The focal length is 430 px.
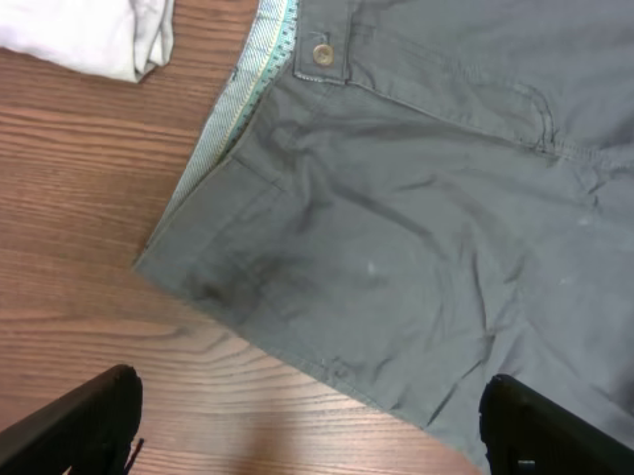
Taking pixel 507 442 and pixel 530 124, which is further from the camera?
pixel 530 124

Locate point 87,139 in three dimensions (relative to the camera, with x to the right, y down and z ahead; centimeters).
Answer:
(-17.6, -7.6, 32.6)

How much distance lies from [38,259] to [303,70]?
259mm

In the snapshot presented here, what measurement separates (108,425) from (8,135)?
1.085ft

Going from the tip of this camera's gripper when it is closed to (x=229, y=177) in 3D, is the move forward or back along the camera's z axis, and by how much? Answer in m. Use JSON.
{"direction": "forward", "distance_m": 0.242}

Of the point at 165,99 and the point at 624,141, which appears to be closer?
the point at 165,99

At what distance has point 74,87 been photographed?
0.318 m

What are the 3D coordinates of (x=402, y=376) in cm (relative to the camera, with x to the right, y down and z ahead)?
(7.5, 12.3, 37.8)

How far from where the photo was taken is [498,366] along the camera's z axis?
380 millimetres

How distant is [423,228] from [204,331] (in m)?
0.203

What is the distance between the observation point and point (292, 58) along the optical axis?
0.323 metres

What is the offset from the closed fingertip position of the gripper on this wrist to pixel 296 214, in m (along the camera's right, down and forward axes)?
(-0.015, -0.052, 0.251)

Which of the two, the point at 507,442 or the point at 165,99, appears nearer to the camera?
the point at 507,442

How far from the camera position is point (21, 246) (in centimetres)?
34.0

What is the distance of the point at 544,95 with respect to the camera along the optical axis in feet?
1.101

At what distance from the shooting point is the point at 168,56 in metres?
0.313

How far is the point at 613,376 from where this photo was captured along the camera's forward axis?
1.274 ft

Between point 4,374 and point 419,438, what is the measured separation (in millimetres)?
369

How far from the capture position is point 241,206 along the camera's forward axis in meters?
0.342

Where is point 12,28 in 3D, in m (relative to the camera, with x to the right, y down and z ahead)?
(-0.191, -0.132, 0.266)

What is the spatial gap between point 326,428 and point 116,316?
0.682 ft

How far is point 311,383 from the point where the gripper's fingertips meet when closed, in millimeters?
296

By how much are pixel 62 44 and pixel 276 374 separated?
0.959ft

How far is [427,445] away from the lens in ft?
1.295

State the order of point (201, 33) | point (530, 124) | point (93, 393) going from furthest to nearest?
point (530, 124) → point (201, 33) → point (93, 393)

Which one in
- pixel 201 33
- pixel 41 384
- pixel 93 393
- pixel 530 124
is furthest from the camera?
pixel 41 384

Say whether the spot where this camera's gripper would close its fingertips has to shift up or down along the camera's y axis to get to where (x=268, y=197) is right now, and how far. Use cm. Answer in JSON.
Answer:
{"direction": "up", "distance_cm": 6.6}
